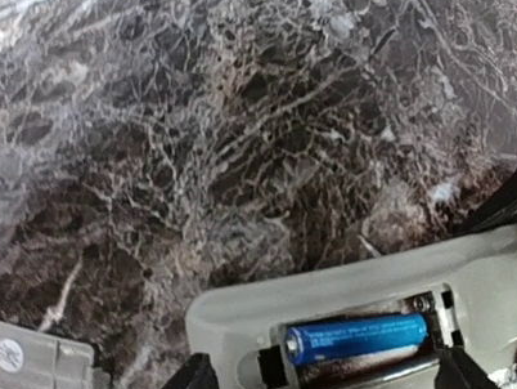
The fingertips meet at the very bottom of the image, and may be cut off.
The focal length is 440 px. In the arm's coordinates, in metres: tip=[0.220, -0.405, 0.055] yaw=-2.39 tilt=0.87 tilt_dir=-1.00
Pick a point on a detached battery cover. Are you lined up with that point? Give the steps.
Detached battery cover: at (25, 362)
Where the gripper would land, going straight down: (318, 368)
Gap right in the image ≈ -0.091 m
Gap up in the image ≈ -0.009 m
Image right, in the arm's axes = (cos(yaw), sin(yaw)) = (cos(-2.39), sin(-2.39)) = (-0.731, -0.683)
Image up, in the arm's axes = (-sin(yaw), cos(yaw)) = (0.683, -0.731)
Move = gap right × image right + gap up × image up = -0.091 × (-0.731, -0.683) + (-0.009) × (0.683, -0.731) = (0.060, 0.069) m
Target = tip + move = (0.220, -0.405) + (0.060, 0.069) = (0.280, -0.336) m
Distance to move = √(0.060² + 0.069²) = 0.091 m
Lined up (within 0.02 m)? 0.091 ≥ 0.02, so no
